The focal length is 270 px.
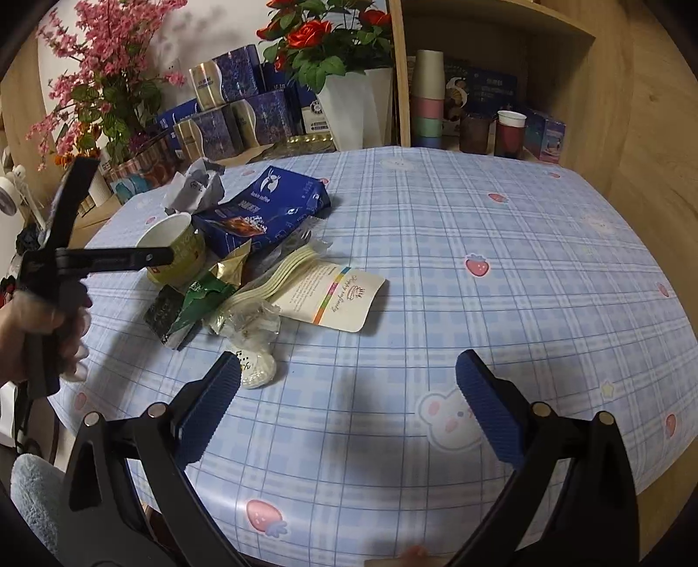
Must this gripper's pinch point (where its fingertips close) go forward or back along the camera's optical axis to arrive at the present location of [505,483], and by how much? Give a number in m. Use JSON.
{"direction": "back", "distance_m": 0.019}

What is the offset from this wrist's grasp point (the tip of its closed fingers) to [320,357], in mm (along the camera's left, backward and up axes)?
(23, -66, -22)

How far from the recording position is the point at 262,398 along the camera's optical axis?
0.572 ft

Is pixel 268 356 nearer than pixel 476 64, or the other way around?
pixel 268 356

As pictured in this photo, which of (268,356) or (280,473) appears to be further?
(268,356)

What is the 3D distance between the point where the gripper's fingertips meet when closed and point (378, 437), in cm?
6.9

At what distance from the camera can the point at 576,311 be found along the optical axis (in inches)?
7.37

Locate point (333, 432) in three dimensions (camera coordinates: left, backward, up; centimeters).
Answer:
(1.0, -15.5, -9.9)

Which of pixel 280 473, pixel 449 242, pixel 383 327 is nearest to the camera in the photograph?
pixel 280 473

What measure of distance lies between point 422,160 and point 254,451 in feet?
1.557

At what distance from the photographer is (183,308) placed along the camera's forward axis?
0.606ft

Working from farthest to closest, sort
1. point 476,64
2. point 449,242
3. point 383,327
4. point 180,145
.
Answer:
1. point 180,145
2. point 476,64
3. point 449,242
4. point 383,327

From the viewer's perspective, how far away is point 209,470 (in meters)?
0.133

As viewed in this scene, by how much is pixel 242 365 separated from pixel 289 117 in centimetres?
70.9

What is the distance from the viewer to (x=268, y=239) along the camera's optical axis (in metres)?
0.275

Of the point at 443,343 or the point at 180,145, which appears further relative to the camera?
the point at 180,145

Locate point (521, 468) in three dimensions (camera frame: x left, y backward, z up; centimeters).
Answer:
(-4.1, -4.2, -4.6)

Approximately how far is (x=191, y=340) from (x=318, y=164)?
37.3cm

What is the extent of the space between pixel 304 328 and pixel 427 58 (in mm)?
510

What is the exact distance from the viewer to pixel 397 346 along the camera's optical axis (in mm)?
194

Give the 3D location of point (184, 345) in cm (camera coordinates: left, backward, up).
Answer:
(15.5, -21.2, -6.2)

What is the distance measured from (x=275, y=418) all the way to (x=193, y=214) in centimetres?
26.9

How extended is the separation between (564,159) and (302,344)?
0.709 meters

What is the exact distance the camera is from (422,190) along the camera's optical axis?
352 millimetres

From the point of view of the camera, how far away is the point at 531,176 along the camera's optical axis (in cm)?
38.0

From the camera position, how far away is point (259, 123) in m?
0.657

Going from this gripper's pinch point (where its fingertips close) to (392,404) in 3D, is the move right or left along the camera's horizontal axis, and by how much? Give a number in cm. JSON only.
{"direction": "right", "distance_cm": 2.7}
